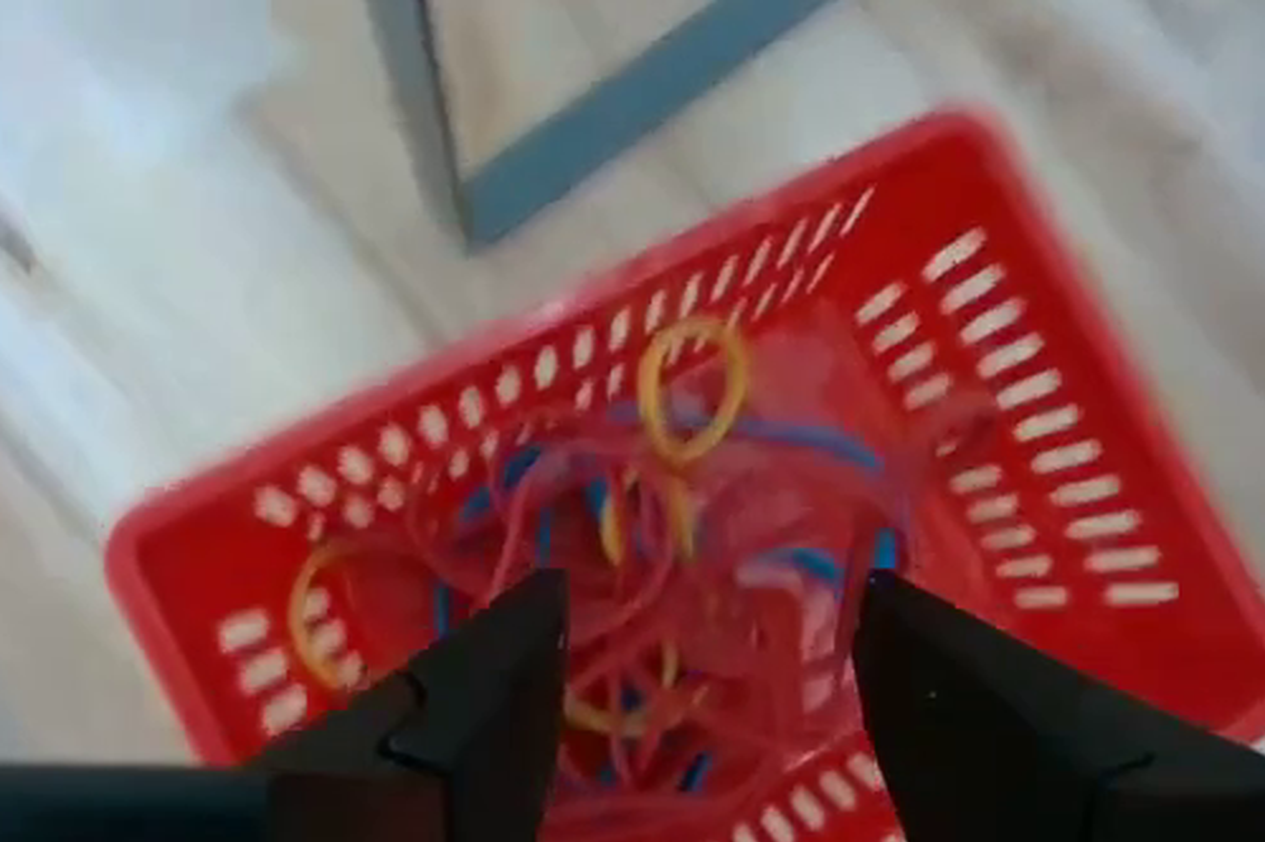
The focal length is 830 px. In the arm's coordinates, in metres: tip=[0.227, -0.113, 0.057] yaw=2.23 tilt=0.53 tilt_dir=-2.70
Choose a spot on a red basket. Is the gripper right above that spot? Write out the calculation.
Red basket: at (893, 257)
Going straight down, the gripper lands at: (665, 598)
Error right in the image ≈ 0.046 m
Error up in the image ≈ 0.066 m
Image right, in the arm's axes = (cos(yaw), sin(yaw)) = (cos(2.23), sin(2.23)) = (-0.612, 0.790)
Image up, in the arm's axes = (-sin(yaw), cos(yaw)) = (-0.790, -0.612)
Move = error right × image right + error up × image up = 0.046 × (-0.612, 0.790) + 0.066 × (-0.790, -0.612) = (-0.080, -0.004) m
New position = tip + move = (0.227, -0.113) + (-0.080, -0.004) = (0.147, -0.117) m
Length of the move = √((-0.080)² + (-0.004)²) = 0.080 m
Lined up (within 0.02 m)? 0.080 ≥ 0.02, so no
